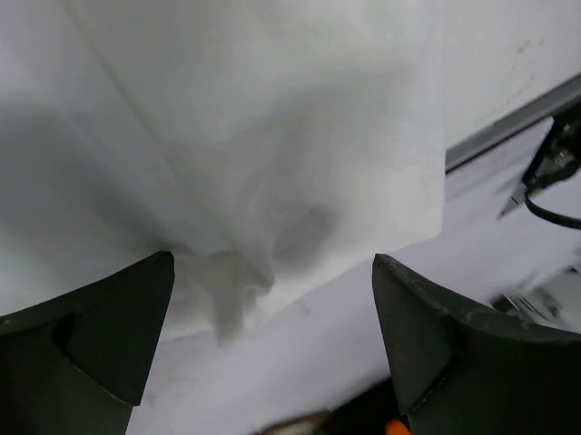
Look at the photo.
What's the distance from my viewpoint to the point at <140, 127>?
About 0.105 meters.
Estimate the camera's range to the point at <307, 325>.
About 0.295 meters.
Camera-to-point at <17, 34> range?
About 0.077 meters.
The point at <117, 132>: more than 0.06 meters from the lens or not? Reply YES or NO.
YES.
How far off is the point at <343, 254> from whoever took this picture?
About 0.201 meters.
